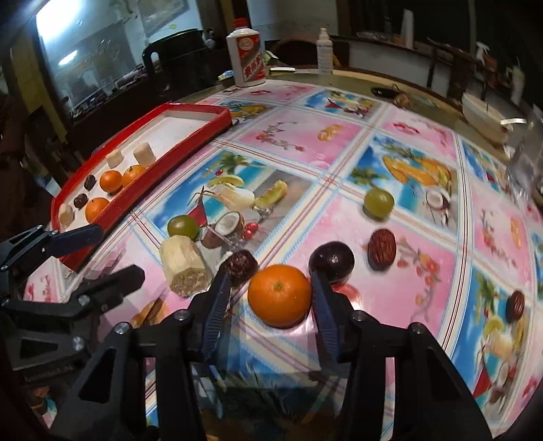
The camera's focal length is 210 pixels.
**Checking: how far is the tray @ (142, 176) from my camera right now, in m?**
0.192 meters

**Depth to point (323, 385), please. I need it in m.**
0.093 meters

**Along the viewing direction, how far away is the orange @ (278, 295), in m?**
0.104 meters

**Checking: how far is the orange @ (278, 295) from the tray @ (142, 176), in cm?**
19.0 centimeters

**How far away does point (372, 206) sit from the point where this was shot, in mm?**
152 millimeters

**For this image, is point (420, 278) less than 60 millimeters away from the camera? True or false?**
False

